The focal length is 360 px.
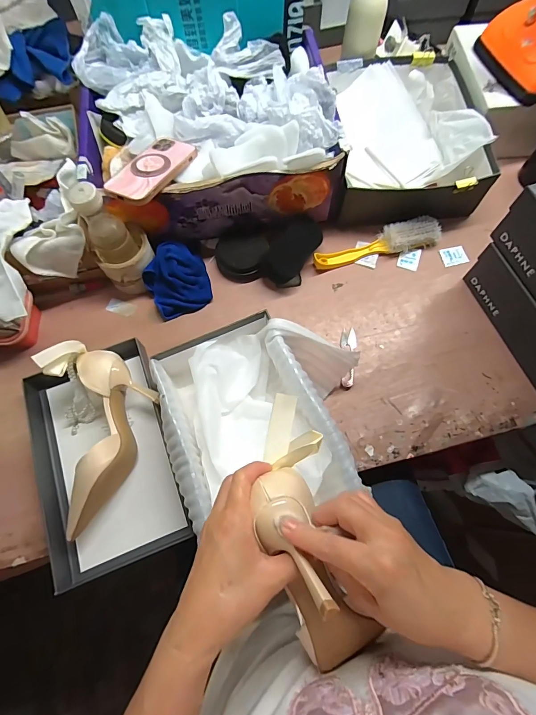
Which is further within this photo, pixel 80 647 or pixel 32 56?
pixel 80 647

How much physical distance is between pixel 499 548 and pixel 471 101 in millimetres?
971

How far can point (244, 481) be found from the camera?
31.4 cm

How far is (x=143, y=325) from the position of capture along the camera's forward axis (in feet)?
2.018

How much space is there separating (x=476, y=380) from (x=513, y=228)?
8.86 inches

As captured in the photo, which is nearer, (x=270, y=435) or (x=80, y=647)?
(x=270, y=435)

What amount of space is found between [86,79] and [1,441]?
0.597 metres

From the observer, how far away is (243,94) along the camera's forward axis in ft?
1.809

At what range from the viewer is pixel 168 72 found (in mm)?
577

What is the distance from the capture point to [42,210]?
23.39 inches

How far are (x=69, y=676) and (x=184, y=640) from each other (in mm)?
1081

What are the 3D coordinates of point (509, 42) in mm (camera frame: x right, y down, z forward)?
(402, -524, 597)

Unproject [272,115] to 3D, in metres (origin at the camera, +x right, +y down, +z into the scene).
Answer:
(0.006, -0.356, 0.528)

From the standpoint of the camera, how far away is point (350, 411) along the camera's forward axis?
554mm

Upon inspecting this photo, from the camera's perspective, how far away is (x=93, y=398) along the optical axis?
54.7 centimetres

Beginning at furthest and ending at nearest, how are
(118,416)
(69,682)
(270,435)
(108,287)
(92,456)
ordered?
(69,682) → (108,287) → (118,416) → (92,456) → (270,435)

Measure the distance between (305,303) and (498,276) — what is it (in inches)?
11.71

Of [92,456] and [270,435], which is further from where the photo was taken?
[92,456]

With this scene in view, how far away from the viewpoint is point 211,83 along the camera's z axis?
0.540 metres

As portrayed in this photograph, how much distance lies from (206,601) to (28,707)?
3.807 feet

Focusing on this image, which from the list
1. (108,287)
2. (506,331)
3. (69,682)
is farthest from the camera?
(69,682)

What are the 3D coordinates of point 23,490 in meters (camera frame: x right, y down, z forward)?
(-0.362, 0.197, 0.531)

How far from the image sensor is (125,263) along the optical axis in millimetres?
556
